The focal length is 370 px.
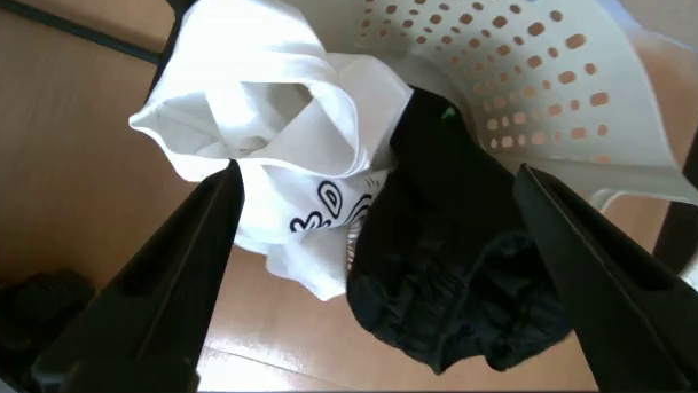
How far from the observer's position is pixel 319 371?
0.678 meters

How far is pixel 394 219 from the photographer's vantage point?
37.5cm

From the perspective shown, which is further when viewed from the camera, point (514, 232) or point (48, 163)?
point (48, 163)

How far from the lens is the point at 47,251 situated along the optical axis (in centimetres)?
62.2

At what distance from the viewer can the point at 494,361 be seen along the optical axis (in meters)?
0.346

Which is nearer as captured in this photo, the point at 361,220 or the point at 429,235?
the point at 429,235

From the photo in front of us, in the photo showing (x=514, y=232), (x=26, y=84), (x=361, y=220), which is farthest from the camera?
(x=26, y=84)

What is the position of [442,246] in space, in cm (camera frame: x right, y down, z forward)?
(7.9, 4.2, 31.1)

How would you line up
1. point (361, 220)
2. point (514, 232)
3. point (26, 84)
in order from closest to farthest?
point (514, 232) → point (361, 220) → point (26, 84)

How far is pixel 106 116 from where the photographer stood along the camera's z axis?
0.624 m

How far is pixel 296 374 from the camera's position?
0.674m

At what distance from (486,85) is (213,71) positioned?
1.412 feet

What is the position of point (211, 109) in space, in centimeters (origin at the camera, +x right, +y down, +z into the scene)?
(-11.6, -7.4, 31.9)

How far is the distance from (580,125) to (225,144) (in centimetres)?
40.8

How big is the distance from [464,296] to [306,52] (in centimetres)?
22.6

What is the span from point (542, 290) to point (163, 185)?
584 mm

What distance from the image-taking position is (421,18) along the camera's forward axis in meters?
0.516

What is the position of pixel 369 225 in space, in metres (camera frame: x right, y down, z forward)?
(0.022, 0.029, 0.380)

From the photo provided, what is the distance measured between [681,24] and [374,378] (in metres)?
0.842

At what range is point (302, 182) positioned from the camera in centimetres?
32.0

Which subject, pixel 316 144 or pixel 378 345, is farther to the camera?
pixel 378 345

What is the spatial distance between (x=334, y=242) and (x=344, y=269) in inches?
1.07

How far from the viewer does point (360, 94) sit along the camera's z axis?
396 millimetres
